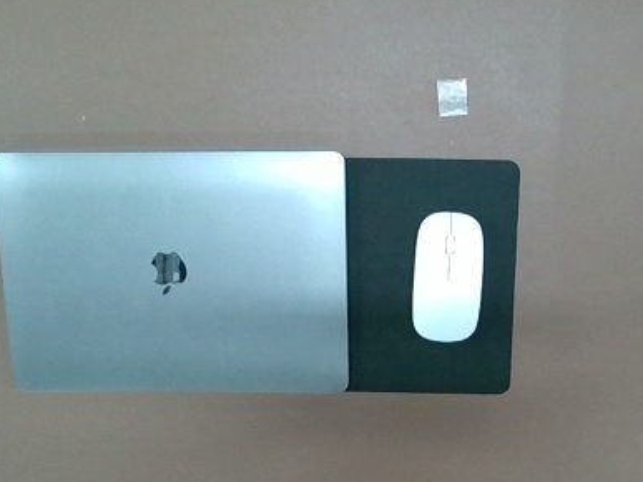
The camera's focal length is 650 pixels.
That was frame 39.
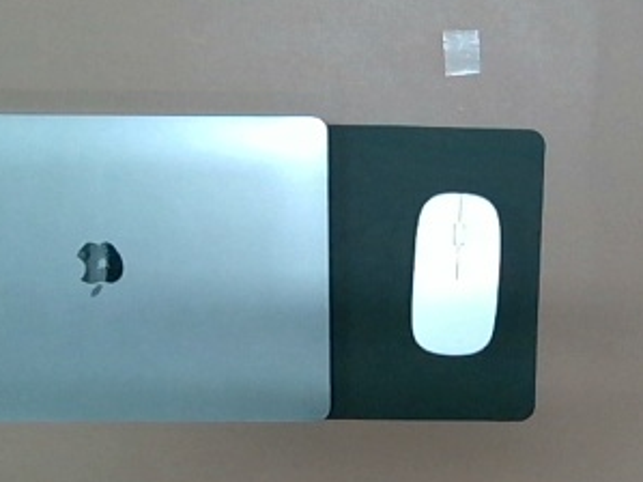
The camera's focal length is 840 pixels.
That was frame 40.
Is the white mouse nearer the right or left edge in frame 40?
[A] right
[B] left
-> A
